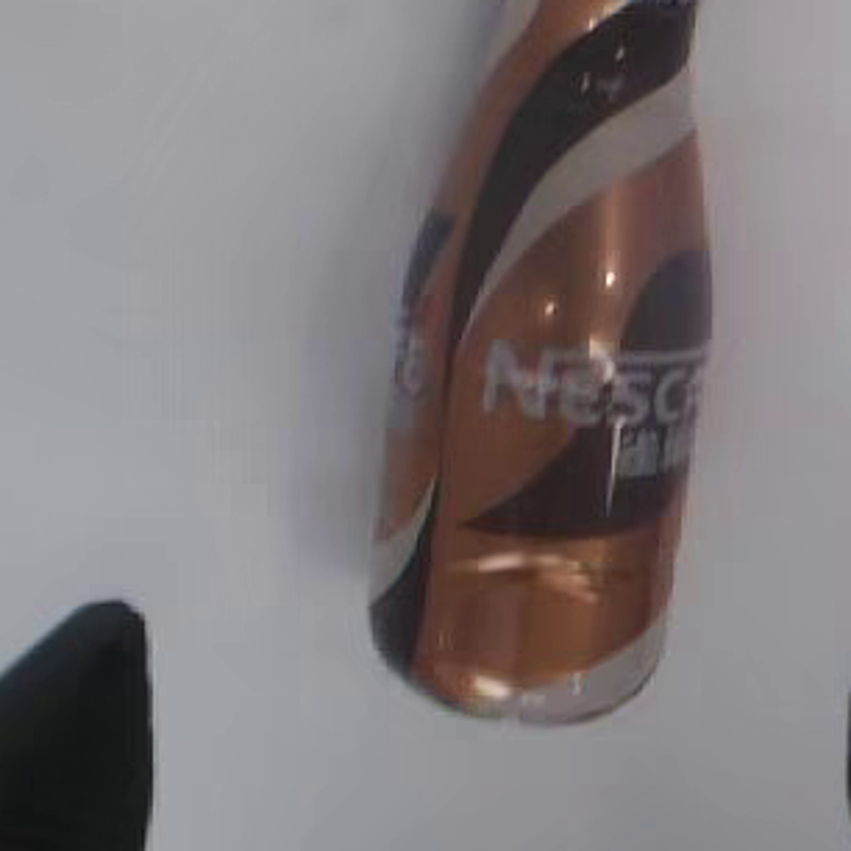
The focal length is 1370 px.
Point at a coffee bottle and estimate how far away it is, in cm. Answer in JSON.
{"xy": [560, 318], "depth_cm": 22.4}
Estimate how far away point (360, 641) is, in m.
0.294
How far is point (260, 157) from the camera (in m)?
0.267
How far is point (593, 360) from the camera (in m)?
0.225
